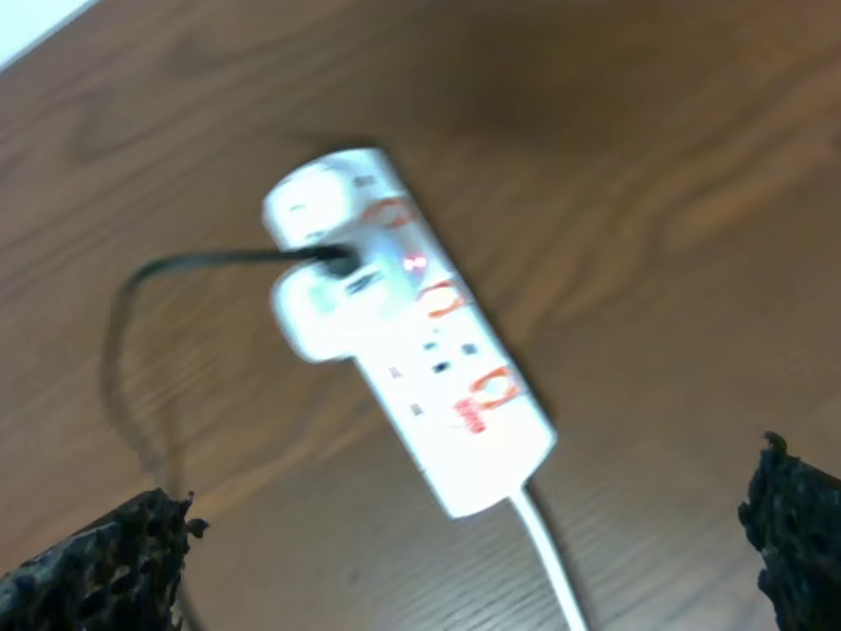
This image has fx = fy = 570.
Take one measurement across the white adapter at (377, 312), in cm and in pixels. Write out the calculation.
Physical size ≈ 20.5 cm
Edges: (292, 173), (493, 502)
Size in pixels = √((493 − 292)² + (502 − 173)²) = 386 px
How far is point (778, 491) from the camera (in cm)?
8.6
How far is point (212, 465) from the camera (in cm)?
33.6
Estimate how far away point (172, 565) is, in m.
0.091
